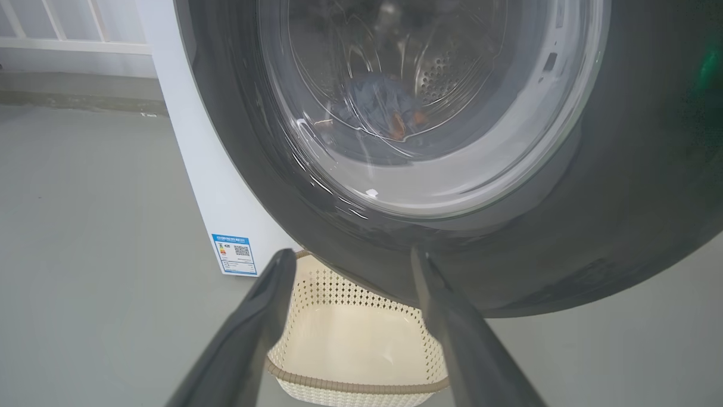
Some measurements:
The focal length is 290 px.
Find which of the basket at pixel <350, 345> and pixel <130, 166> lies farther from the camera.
pixel <130, 166>

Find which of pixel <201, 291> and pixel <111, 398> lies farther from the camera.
pixel <201, 291>

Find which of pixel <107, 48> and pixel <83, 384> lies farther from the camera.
pixel <107, 48>

